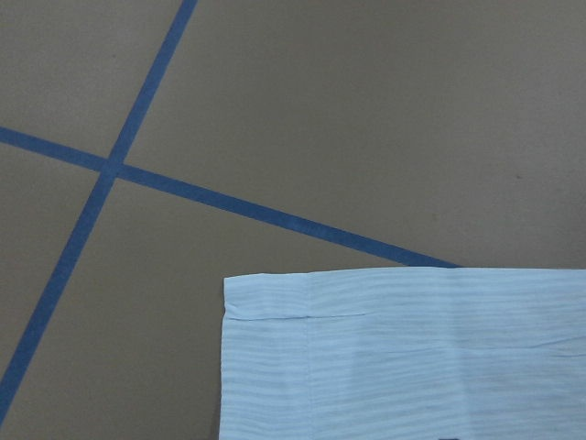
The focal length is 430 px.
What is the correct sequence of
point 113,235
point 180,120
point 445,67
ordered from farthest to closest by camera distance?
1. point 445,67
2. point 180,120
3. point 113,235

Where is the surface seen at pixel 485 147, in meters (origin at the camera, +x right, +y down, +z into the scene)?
(0.128, -0.050, 0.283)

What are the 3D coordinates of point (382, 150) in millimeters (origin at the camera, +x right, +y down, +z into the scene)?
(58, -47, 276)

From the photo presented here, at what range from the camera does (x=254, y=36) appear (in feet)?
0.982

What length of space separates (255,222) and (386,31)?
0.572 feet

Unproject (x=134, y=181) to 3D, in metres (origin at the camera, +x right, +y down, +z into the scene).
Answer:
(-0.096, -0.024, 0.256)

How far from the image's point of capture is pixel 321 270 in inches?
9.72

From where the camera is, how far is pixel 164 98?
0.909 ft

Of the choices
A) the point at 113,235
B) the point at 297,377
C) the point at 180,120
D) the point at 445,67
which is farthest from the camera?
the point at 445,67

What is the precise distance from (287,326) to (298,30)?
20.6cm

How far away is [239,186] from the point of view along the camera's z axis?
261mm

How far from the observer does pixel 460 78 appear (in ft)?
0.986

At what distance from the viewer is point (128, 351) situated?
0.225m

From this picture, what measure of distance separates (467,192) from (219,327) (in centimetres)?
17.3

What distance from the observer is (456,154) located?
27.9 centimetres

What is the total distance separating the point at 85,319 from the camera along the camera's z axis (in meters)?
0.229

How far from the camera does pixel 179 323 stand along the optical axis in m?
0.232

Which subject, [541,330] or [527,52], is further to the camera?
[527,52]

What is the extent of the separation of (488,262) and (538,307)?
0.037 m

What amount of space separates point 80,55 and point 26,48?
0.118 feet

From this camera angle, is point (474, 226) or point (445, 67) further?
point (445, 67)

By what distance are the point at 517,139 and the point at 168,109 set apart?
0.764 ft
